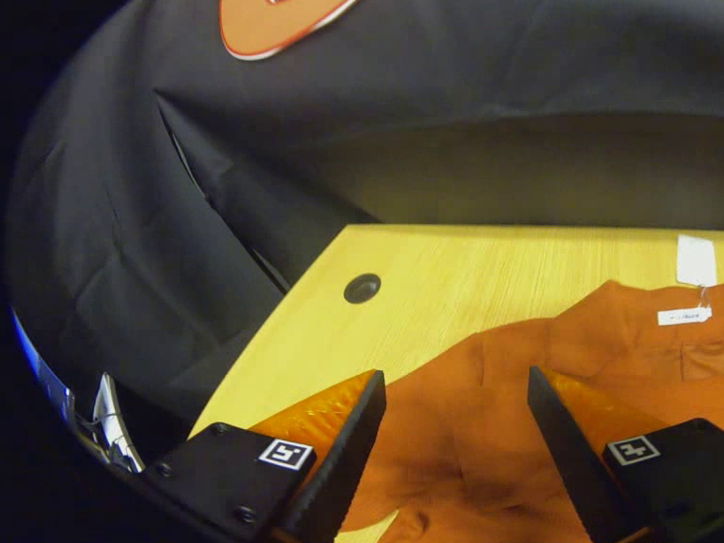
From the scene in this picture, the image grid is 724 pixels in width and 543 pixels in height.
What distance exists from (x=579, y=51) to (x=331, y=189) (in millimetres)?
359

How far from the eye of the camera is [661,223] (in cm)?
21.6

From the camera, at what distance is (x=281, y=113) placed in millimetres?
321

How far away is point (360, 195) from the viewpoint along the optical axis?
0.416 m

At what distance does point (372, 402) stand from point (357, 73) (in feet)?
0.996

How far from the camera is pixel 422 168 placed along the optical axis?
0.323m

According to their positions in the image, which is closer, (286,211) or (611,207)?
(611,207)

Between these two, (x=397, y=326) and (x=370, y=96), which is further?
(x=397, y=326)

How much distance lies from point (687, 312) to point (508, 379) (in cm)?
18.3

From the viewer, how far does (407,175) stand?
1.128 ft

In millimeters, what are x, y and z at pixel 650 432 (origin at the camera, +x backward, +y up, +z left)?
(-53, -67, -88)

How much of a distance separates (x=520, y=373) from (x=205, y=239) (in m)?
0.585

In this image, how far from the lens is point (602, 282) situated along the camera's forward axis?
23.3 centimetres

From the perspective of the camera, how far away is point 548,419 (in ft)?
0.319

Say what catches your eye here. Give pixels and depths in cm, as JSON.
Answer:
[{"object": "wooden table", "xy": [454, 274], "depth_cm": 33.8}]

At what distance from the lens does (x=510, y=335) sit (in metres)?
0.239

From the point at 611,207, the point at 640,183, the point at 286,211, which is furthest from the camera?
the point at 286,211

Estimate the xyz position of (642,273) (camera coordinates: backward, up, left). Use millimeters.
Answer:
(-209, -8, -277)
